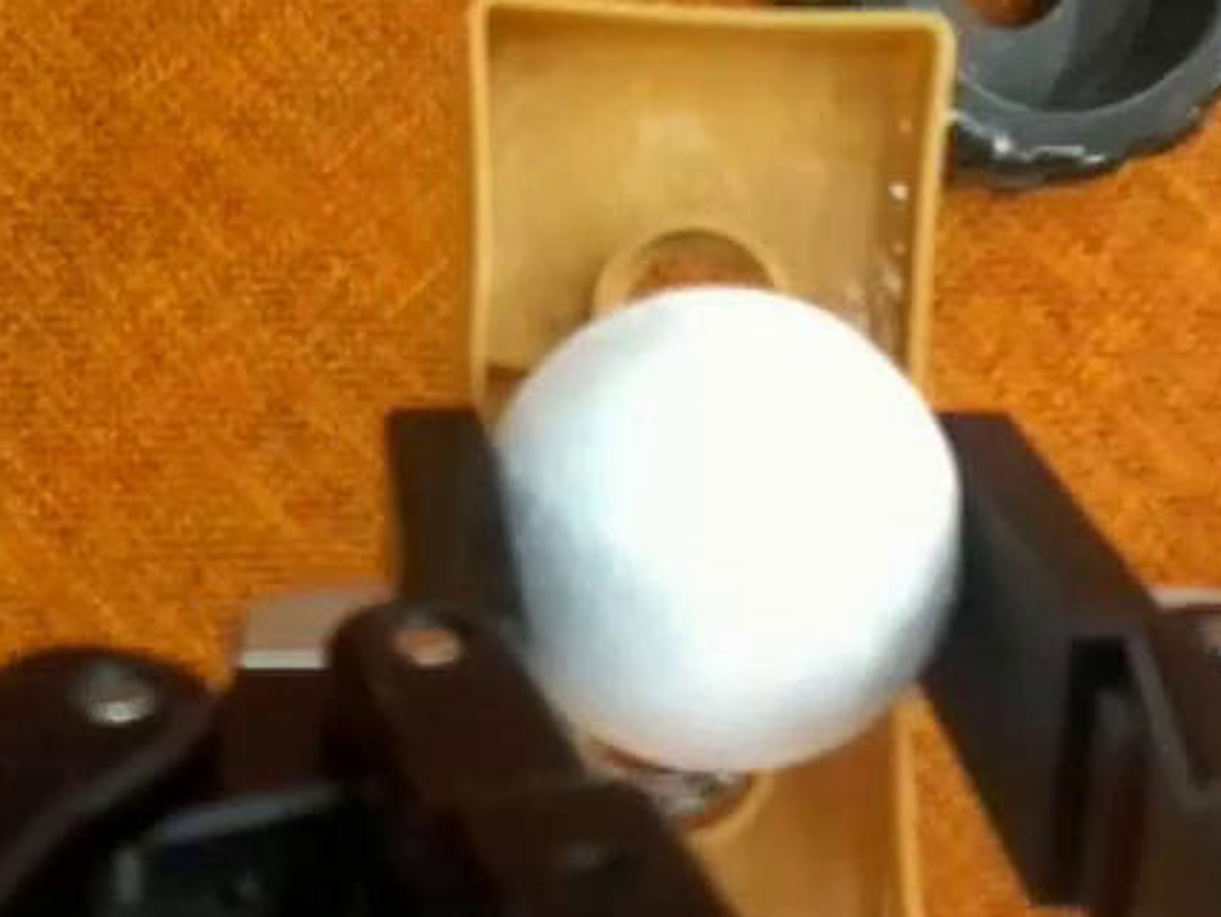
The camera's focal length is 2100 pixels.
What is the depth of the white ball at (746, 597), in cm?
15.3
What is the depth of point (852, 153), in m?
0.192
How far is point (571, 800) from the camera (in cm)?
10.3
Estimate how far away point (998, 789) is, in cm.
15.2
